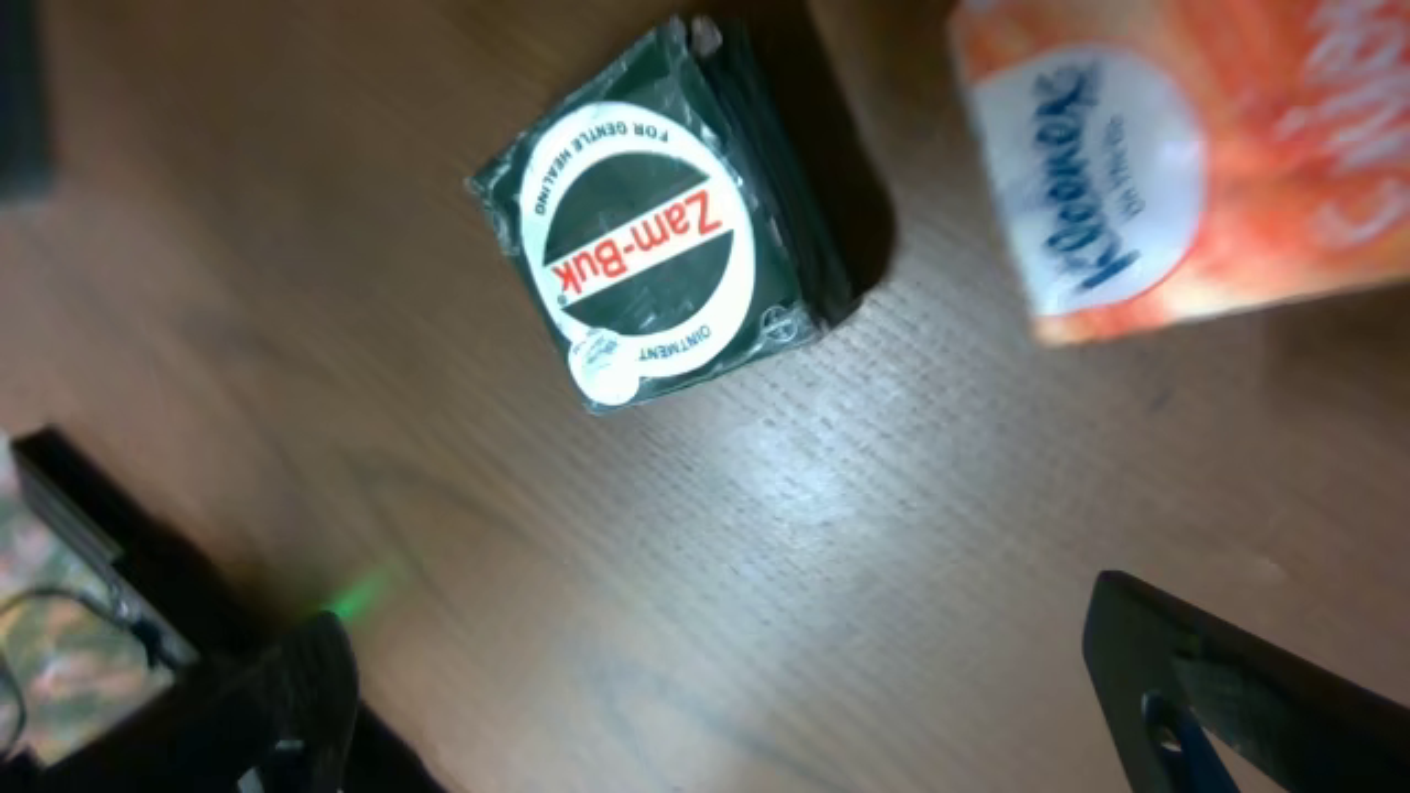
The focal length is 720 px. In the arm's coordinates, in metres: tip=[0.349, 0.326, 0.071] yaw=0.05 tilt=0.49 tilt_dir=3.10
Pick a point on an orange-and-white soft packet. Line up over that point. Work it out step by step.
Orange-and-white soft packet: at (1192, 122)
Spot straight below the gripper: (868, 429)
Gap right in the picture ≈ 0.044 m
Gap up in the picture ≈ 0.067 m
Picture right, in the arm's axes = (cos(yaw), sin(yaw)) = (cos(0.05), sin(0.05)) = (0.999, 0.050)
Picture up, in the arm's axes = (-sin(yaw), cos(yaw)) = (-0.050, 0.999)
Move = gap right × picture right + gap up × picture up = 0.044 × (0.999, 0.050) + 0.067 × (-0.050, 0.999) = (0.041, 0.069) m
New position = tip + move = (0.349, 0.326) + (0.041, 0.069) = (0.390, 0.395) m
Length of the move = √(0.041² + 0.069²) = 0.080 m
Lined up before moving (within 0.02 m)? 0.080 ≥ 0.02, so no
